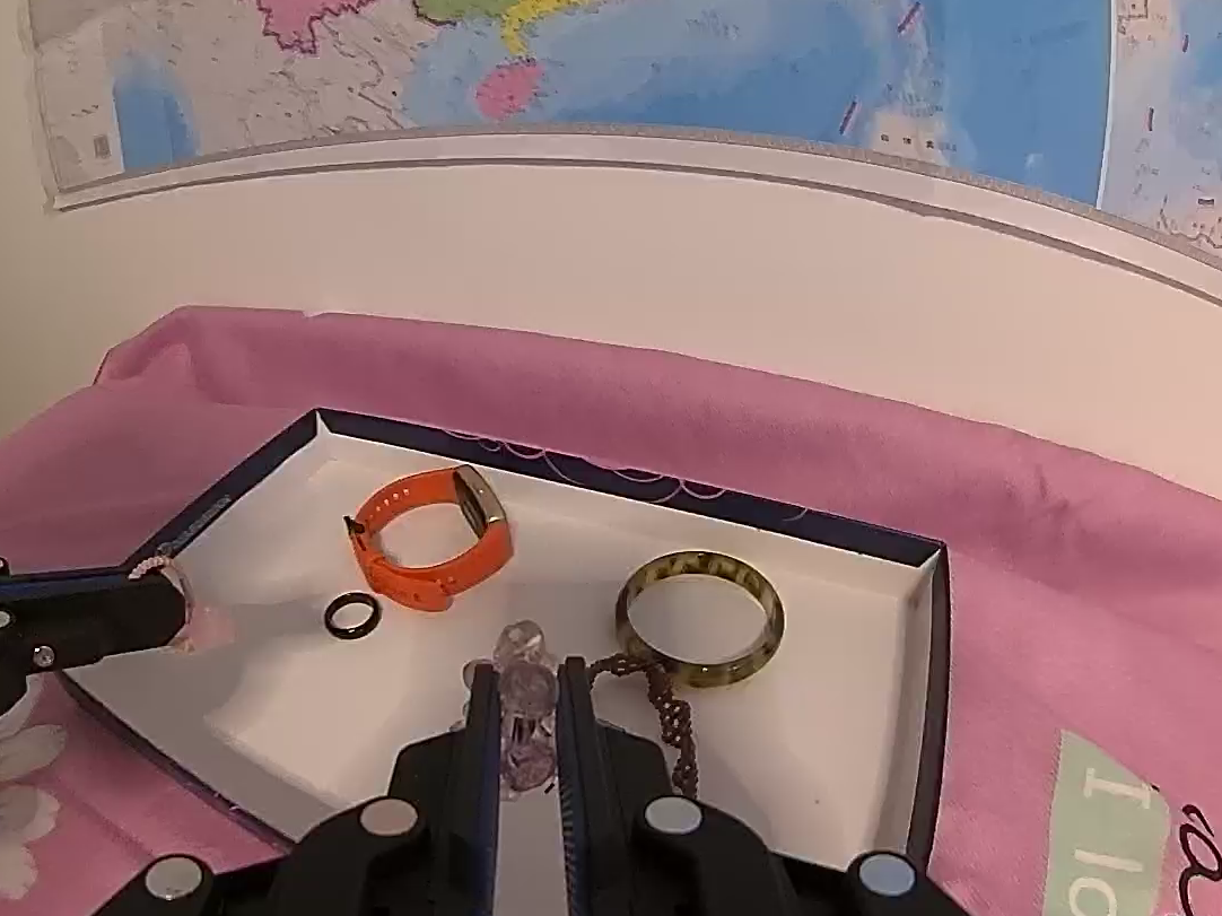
> In terms of width, is the orange watch at [427, 587] smaller than 3 centimeters?
Nope
> Compared to the pink woven cloth at [1092, 709], does the orange watch at [427, 587] lie to the left or the right in this wrist-camera image?
Left
